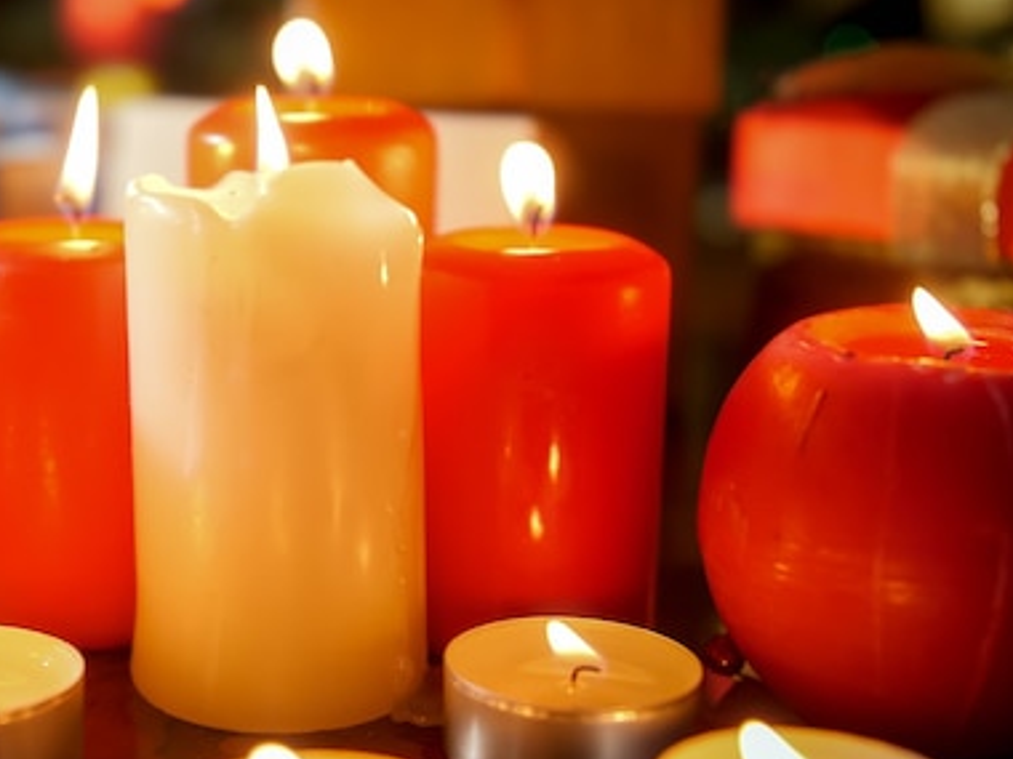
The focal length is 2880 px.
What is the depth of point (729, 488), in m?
0.491
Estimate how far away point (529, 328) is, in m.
0.508
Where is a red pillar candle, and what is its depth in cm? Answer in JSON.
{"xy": [38, 419], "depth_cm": 52.2}
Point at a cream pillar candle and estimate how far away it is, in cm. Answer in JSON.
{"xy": [275, 446], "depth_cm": 48.2}
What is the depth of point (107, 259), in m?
0.520
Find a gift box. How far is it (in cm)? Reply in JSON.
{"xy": [547, 59], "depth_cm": 80.3}
